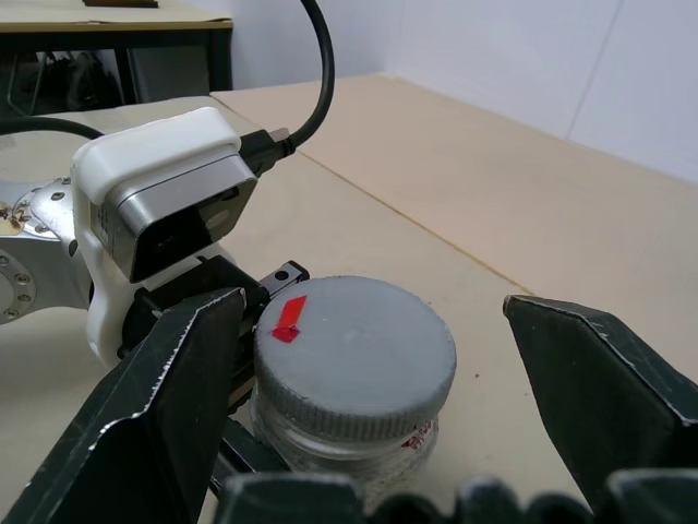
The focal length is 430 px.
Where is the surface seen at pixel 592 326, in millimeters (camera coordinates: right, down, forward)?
(44, 11, 73)

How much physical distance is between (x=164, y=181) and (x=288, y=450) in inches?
3.07

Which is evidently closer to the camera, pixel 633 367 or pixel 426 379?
pixel 633 367

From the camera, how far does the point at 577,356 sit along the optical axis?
0.076 m

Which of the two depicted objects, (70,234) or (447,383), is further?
(70,234)

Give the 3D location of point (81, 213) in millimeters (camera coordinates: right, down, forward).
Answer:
(-76, -14, 128)

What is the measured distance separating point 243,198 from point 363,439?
0.082 metres

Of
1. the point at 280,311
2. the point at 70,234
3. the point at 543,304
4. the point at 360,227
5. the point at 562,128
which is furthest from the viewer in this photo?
the point at 562,128

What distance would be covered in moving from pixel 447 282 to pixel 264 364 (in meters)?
0.252

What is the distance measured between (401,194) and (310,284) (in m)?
0.338

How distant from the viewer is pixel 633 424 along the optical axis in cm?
6.4

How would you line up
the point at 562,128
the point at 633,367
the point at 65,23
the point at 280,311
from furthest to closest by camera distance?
the point at 65,23 > the point at 562,128 > the point at 280,311 > the point at 633,367

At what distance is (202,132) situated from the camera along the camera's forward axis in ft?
0.415

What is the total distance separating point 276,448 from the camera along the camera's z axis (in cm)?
11.9

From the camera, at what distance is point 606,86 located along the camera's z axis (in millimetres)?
585

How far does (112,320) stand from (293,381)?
0.278 feet

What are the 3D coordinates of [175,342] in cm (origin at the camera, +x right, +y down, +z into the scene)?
(-2.6, 1.3, 7.0)

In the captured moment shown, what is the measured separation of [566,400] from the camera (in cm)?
7.9

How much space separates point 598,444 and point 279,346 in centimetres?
7.0

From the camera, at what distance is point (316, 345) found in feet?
0.364

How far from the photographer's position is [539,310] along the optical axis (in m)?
0.089

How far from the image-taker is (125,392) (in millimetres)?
61

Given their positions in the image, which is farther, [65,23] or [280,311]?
[65,23]
